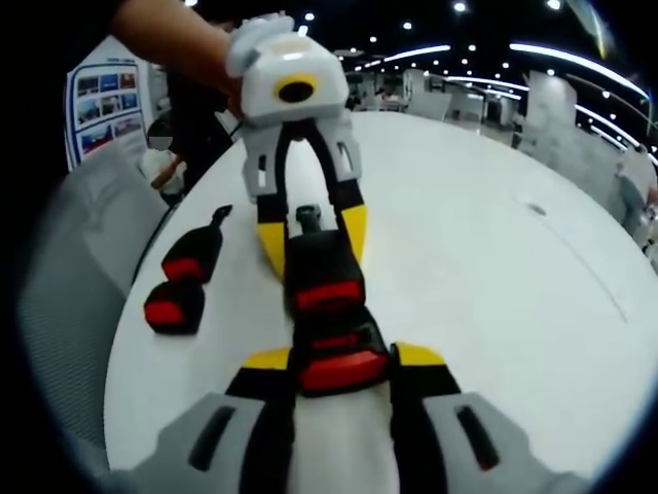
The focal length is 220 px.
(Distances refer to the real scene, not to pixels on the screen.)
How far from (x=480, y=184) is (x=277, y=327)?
0.38 meters

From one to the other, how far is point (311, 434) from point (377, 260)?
144 millimetres

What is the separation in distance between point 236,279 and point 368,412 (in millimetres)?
149

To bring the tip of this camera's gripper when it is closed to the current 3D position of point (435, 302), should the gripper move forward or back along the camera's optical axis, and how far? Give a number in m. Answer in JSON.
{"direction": "forward", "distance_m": 0.022}

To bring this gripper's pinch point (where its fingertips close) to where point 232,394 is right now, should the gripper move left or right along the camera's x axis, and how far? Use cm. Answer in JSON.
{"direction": "left", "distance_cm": 4.1}

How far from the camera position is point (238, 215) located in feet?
0.87

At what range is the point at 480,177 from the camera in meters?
0.34

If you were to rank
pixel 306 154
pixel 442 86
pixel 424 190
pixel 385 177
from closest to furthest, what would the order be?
pixel 424 190
pixel 385 177
pixel 306 154
pixel 442 86

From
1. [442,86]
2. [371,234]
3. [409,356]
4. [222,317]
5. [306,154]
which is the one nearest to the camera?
[409,356]

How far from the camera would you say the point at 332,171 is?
6.33 inches

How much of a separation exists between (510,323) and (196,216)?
39.9cm

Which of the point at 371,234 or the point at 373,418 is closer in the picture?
the point at 373,418

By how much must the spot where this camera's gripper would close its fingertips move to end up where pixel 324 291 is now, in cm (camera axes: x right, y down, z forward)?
(-1.1, -3.8, 0.3)

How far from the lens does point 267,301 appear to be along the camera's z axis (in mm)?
159

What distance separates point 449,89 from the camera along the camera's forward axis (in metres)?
3.84

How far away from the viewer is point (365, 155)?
1.402 feet

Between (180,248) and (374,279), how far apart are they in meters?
0.18

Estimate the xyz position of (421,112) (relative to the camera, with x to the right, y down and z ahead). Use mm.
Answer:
(590, -968, 1198)

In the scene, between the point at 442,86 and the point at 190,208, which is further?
the point at 442,86

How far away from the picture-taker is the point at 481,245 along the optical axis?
7.51 inches

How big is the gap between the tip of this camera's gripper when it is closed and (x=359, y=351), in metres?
0.03

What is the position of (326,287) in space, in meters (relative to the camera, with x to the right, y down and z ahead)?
(-0.006, 0.021, 0.128)

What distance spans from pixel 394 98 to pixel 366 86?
1.03m

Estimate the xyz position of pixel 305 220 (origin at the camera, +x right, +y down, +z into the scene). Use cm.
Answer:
(-3.2, -3.3, 22.6)

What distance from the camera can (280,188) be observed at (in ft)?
0.53

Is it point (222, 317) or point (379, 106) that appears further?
point (379, 106)

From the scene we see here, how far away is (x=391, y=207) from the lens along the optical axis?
0.25 meters
